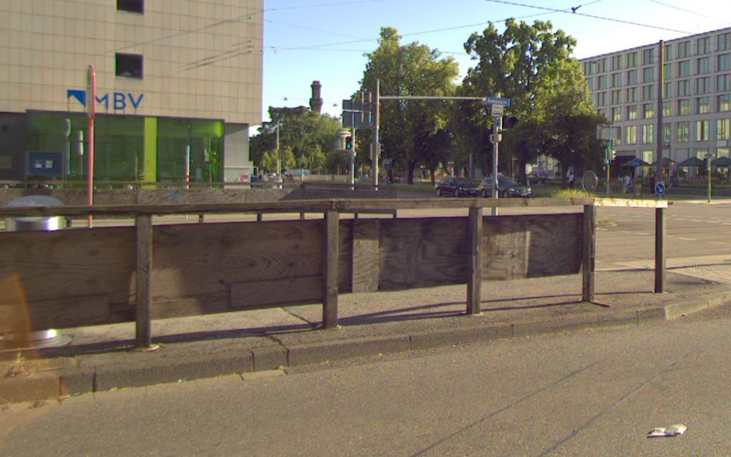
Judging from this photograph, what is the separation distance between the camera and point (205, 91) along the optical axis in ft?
128

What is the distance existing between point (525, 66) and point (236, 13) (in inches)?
1351

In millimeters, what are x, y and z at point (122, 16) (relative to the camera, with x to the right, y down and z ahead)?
(-12547, -10687, 37203)

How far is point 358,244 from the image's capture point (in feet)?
19.7

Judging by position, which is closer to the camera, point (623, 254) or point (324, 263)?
point (324, 263)

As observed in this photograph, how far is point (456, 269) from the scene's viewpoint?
650 centimetres

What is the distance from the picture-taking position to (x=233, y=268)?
5.66 metres

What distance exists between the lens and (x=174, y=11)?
38037mm

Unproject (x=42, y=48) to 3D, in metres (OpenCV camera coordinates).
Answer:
(-15.79, -8.70, 36.07)

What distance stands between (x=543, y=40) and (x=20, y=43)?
4485 centimetres

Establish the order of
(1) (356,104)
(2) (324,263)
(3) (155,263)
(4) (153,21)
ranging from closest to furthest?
1. (3) (155,263)
2. (2) (324,263)
3. (1) (356,104)
4. (4) (153,21)

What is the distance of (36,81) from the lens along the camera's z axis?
3611cm

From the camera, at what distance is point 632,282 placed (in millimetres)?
8035

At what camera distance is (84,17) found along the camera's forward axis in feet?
120

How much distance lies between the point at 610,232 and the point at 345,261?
1127 centimetres

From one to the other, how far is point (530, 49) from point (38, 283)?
64101mm

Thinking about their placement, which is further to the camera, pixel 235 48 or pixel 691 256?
pixel 235 48

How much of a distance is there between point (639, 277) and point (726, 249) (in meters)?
4.26

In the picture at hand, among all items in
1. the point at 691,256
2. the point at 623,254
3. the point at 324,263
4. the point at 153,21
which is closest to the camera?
the point at 324,263

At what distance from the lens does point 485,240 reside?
6546mm

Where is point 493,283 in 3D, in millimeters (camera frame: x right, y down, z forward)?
(1561, 636, 8177)

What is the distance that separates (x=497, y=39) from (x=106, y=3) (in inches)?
1498

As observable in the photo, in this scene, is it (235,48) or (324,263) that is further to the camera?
(235,48)
